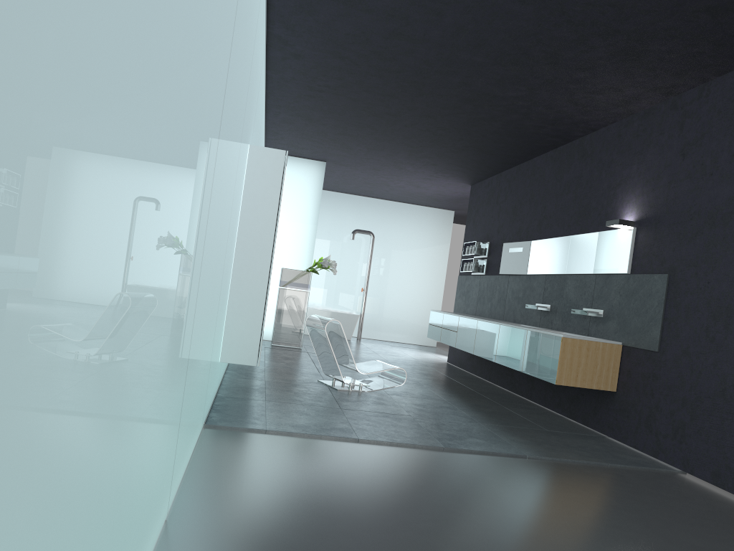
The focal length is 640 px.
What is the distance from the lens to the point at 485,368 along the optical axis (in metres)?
11.2

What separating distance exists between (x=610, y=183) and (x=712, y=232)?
2100 mm

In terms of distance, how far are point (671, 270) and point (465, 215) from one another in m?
11.8

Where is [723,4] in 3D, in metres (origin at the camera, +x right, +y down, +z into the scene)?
(2.71, -2.16, 4.82)

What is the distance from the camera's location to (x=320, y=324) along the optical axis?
7884 mm

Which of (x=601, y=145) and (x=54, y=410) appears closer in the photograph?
(x=54, y=410)

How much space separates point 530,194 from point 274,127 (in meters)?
4.39

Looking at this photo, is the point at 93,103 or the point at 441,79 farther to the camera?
the point at 441,79

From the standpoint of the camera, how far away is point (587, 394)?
776 cm

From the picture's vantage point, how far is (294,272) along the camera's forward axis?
12160 millimetres

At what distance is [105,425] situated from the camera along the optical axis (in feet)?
4.92

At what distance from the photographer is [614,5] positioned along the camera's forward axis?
5058 millimetres

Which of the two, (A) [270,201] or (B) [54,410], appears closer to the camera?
(B) [54,410]

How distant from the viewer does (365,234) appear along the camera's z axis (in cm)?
1705

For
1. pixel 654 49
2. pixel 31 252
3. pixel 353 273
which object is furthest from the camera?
pixel 353 273

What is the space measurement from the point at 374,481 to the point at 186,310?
2.15m

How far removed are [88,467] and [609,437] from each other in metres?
6.86

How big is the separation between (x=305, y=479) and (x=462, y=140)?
274 inches

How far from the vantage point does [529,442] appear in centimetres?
631

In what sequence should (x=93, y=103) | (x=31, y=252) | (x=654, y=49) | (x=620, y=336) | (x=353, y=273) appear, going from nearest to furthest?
(x=31, y=252) → (x=93, y=103) → (x=654, y=49) → (x=620, y=336) → (x=353, y=273)

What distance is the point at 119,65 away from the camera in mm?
1191

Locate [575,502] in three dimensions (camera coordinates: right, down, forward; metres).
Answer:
(1.48, 1.51, 4.52)

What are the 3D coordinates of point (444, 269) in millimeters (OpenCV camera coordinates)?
(2111, -547, 17411)
